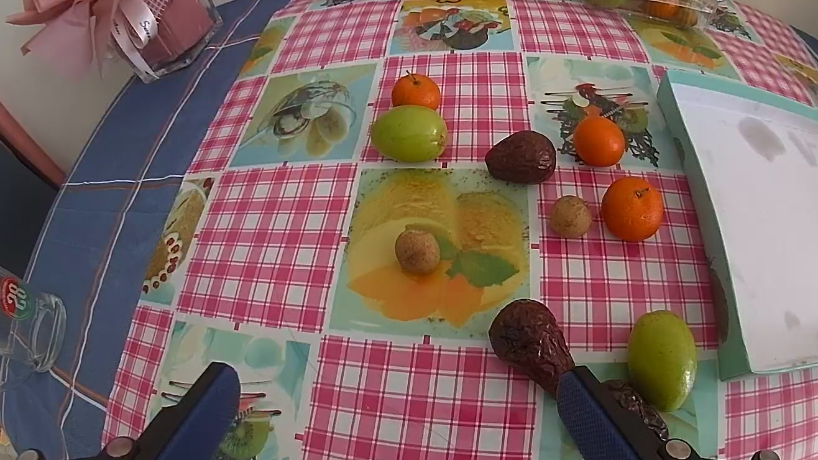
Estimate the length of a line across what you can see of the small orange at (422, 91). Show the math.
Real size ≈ 3.5 cm
Edge pixels: (392, 89), (441, 93)
Size in pixels = √((441 − 392)² + (93 − 89)²) = 49 px
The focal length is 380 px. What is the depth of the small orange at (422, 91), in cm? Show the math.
Distance from the camera = focal length × real size / size in pixels = 380 × 3.5 / 49 = 27.1 cm
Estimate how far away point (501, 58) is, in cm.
28.8
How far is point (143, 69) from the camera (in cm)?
36.4
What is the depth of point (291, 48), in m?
0.36
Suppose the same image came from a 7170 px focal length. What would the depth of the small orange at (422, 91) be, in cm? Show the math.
Distance from the camera = focal length × real size / size in pixels = 7170 × 3.5 / 49 = 512.1 cm
